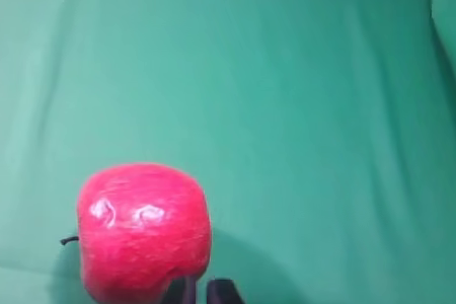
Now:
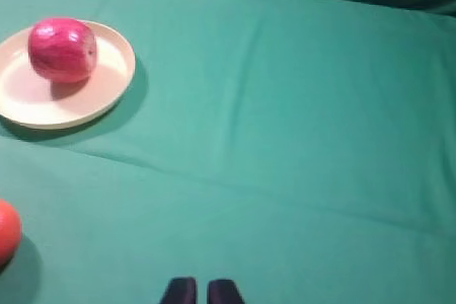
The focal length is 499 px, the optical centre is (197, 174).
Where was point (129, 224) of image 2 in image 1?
out of view
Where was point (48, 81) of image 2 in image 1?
out of view
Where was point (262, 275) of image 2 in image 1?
out of view
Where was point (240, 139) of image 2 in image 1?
[51, 173]
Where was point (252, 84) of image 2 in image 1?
[74, 65]
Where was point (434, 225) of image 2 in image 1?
out of view
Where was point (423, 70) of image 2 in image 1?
[337, 36]
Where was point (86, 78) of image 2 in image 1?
out of view
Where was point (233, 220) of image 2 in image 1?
out of view
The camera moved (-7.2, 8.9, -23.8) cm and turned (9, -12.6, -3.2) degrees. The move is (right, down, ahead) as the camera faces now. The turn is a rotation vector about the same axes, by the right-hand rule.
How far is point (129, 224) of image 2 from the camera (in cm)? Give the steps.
In image 1: out of view, so can't triangulate
Estimated depth ~ 51.1 cm
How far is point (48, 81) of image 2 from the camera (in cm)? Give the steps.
In image 1: out of view, so can't triangulate
Estimated depth ~ 62.8 cm
